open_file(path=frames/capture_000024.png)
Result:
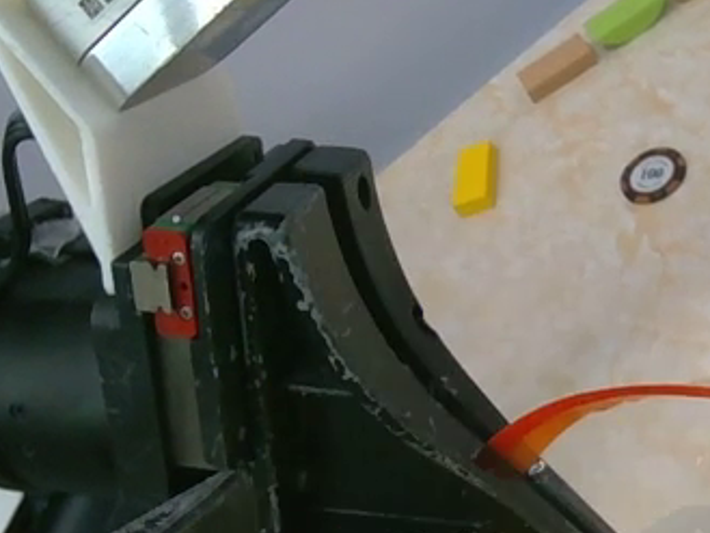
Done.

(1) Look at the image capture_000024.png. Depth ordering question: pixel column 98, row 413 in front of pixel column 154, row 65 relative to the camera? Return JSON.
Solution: {"estimate": false}
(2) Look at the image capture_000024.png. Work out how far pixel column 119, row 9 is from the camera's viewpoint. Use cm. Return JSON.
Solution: {"estimate_cm": 16.1}
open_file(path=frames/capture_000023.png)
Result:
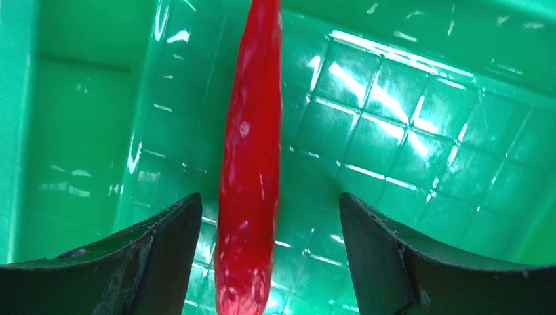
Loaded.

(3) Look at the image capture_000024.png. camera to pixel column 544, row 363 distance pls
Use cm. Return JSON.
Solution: {"estimate_cm": 49.7}
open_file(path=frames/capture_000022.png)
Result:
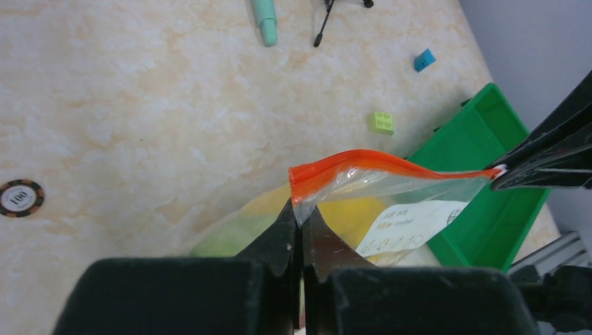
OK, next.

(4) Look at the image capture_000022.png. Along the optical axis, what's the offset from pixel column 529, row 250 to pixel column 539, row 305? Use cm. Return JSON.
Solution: {"estimate_cm": -14.6}
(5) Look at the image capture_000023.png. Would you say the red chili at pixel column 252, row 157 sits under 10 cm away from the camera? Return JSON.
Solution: {"estimate": false}
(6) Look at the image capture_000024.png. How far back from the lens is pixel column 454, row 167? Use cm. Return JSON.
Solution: {"estimate_cm": 64.2}
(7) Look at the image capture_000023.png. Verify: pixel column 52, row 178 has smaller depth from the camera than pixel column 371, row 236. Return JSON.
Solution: {"estimate": false}
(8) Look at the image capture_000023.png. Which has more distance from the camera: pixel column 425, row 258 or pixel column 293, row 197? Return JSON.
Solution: {"estimate": "pixel column 293, row 197"}
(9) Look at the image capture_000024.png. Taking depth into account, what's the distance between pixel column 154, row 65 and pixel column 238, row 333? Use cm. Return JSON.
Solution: {"estimate_cm": 4.8}
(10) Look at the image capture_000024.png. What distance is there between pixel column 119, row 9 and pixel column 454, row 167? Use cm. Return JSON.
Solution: {"estimate_cm": 49.3}
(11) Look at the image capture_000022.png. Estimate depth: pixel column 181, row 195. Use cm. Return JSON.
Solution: {"estimate_cm": 37.4}
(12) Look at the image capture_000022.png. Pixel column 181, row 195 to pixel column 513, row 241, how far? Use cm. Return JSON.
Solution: {"estimate_cm": 55.1}
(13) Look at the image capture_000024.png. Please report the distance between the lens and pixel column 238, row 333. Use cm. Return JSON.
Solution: {"estimate_cm": 17.8}
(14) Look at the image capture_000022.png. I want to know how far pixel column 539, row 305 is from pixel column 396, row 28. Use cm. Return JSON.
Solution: {"estimate_cm": 57.4}
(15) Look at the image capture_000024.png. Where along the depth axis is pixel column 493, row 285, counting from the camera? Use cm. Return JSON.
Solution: {"estimate_cm": 55.5}
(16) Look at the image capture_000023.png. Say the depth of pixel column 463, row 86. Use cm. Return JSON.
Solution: {"estimate_cm": 13.6}
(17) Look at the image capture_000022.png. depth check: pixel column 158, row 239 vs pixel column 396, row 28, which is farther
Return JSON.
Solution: {"estimate": "pixel column 396, row 28"}
